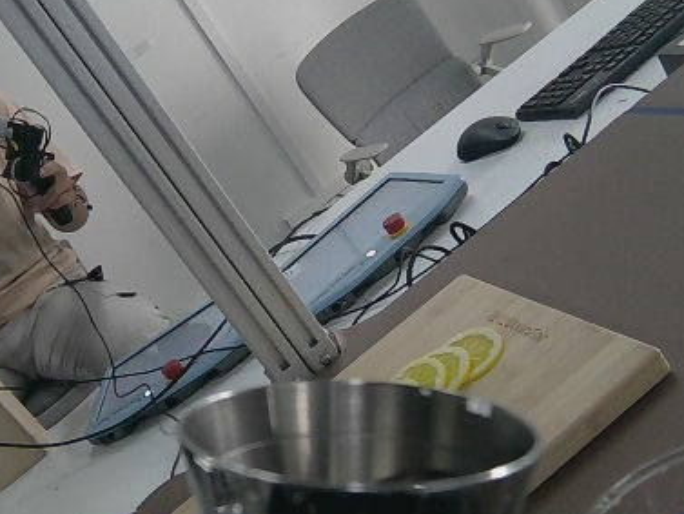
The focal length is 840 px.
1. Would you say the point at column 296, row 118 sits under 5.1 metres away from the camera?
Yes.
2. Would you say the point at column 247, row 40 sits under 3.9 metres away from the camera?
Yes.
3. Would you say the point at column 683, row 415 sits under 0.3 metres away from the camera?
No.
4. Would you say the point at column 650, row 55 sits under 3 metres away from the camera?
Yes.
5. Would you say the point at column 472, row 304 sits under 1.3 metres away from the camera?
Yes.
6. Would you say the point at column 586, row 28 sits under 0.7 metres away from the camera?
No.
